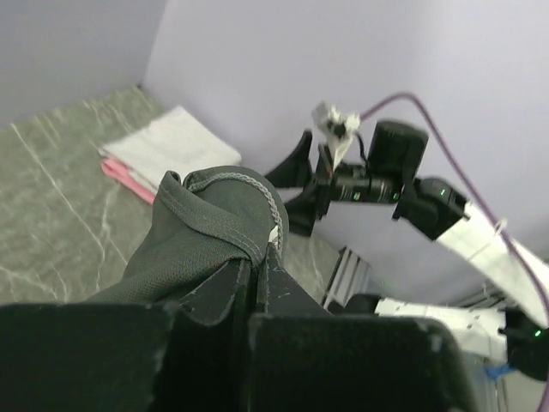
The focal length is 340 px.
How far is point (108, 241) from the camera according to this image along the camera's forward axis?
58.5cm

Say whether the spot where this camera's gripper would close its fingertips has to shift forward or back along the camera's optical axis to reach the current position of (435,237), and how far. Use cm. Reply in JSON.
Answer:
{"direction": "forward", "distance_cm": 30.3}

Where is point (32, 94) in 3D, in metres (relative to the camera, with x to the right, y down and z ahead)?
(-0.456, -0.215, 0.628)

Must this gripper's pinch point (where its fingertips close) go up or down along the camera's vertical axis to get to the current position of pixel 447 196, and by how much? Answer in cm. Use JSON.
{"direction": "up", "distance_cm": 3.4}

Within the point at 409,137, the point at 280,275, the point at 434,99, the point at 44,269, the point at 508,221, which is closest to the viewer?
the point at 280,275

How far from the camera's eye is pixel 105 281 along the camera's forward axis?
0.541 meters

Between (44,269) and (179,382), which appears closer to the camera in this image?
(179,382)

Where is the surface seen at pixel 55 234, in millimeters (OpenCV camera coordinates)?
(-357, 43, 544)

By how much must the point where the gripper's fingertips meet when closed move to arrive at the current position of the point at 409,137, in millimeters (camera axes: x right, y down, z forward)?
(182, -109, 282)

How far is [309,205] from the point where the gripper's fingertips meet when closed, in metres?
0.306

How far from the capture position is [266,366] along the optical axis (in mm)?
31

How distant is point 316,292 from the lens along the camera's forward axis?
0.768 m

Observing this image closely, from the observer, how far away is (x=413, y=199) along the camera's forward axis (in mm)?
442

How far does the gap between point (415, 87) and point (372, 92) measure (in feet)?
0.272

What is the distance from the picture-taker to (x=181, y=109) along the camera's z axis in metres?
0.852

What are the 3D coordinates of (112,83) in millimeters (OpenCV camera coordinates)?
(-387, -300, 804)

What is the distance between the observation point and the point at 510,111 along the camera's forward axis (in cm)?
61.7

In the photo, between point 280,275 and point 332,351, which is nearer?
point 332,351

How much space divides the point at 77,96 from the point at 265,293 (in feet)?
2.692

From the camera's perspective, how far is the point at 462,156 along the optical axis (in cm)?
69.0

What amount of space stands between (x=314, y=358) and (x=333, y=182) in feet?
1.414

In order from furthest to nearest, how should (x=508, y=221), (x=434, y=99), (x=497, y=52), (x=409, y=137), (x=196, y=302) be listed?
(x=508, y=221) > (x=434, y=99) > (x=497, y=52) > (x=409, y=137) > (x=196, y=302)

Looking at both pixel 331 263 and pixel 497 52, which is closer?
pixel 497 52

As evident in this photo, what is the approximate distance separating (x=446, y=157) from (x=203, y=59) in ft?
1.943

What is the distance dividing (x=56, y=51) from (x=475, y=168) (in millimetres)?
851

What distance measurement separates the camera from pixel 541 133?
0.617 m

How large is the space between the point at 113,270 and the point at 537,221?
2.747 feet
